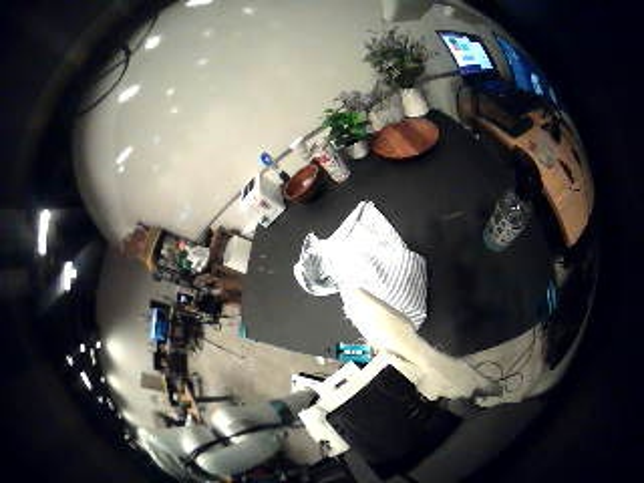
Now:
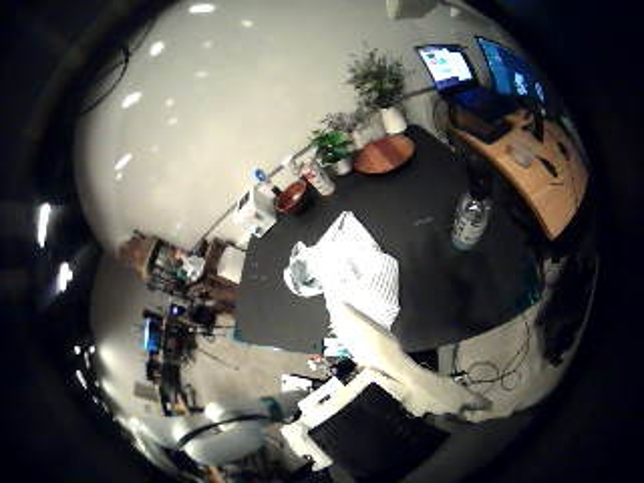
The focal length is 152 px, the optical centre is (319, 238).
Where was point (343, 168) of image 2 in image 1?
[359, 151]
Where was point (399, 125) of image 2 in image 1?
[420, 109]
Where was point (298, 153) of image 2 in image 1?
[309, 135]
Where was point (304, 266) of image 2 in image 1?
[318, 262]
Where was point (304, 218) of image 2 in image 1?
[316, 206]
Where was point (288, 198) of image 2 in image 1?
[298, 184]
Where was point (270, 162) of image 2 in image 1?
[277, 145]
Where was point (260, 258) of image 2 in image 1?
[268, 249]
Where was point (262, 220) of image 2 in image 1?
[269, 208]
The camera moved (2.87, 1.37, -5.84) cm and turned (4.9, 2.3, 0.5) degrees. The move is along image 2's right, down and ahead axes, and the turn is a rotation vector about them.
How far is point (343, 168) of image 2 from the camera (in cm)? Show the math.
Same point in image 1: (359, 151)
Lens distortion: too large to triangulate
Estimated depth ≈ 64.1 cm
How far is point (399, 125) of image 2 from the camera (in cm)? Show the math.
Same point in image 1: (420, 109)
Lens distortion: too large to triangulate
Estimated depth ≈ 53.5 cm
